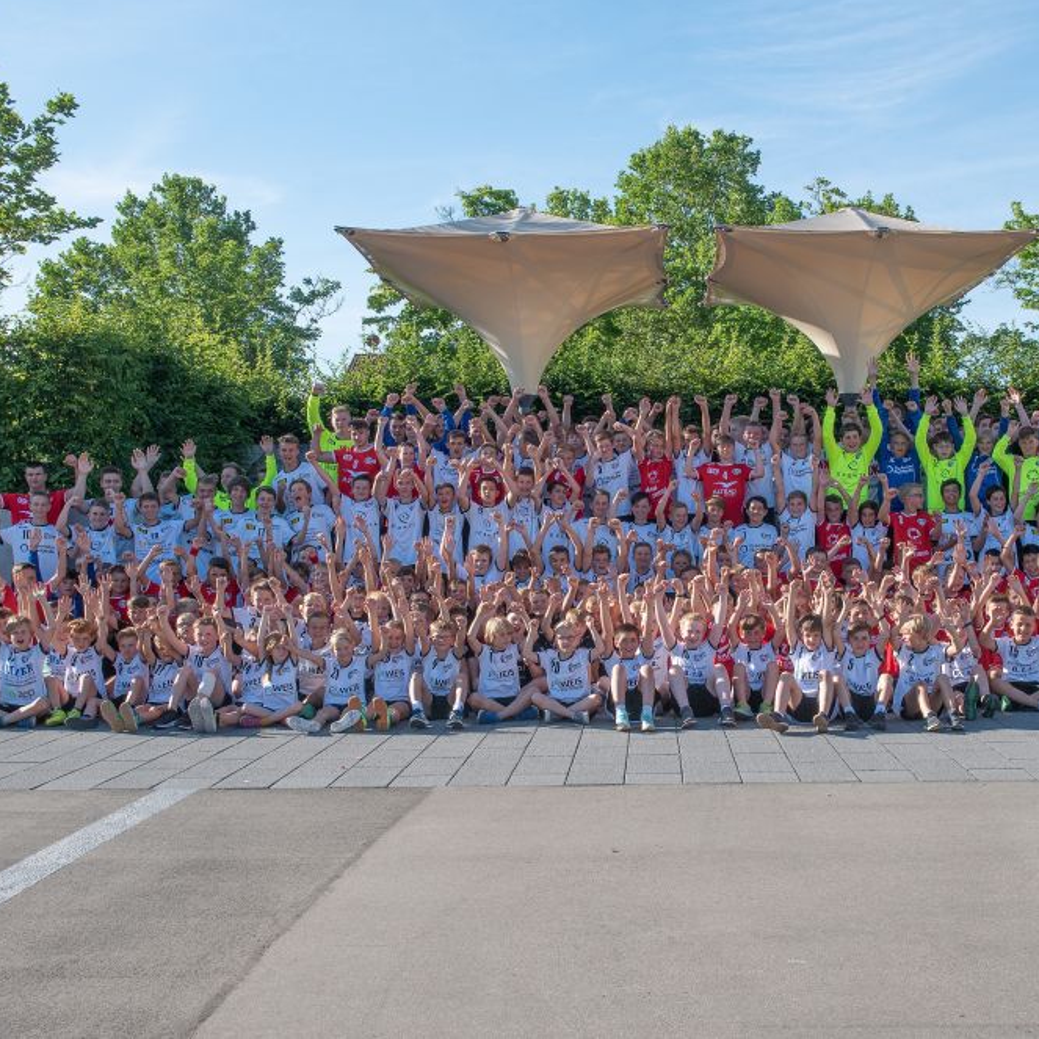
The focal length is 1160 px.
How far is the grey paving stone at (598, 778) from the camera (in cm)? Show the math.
Endpoints: (567, 780), (624, 778)
Physical size ~ 35.7 cm
Apparent size = sqrt((624 - 567)**2 + (780 - 778)**2) = 57 px
Distance = focal length * physical size / apparent size = 1160 * 35.7 / 57 = 726.5 cm
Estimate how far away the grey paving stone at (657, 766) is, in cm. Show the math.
Endpoints: (627, 766), (680, 766)
Physical size ~ 35.1 cm
Apparent size = 680 - 627 = 53 px
Distance = focal length * physical size / apparent size = 1160 * 35.1 / 53 = 768.2 cm
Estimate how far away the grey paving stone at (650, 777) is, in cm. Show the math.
Endpoints: (625, 780), (682, 777)
Physical size ~ 35.1 cm
Apparent size = sqrt((682 - 625)**2 + (780 - 777)**2) = 57 px
Distance = focal length * physical size / apparent size = 1160 * 35.1 / 57 = 714.3 cm
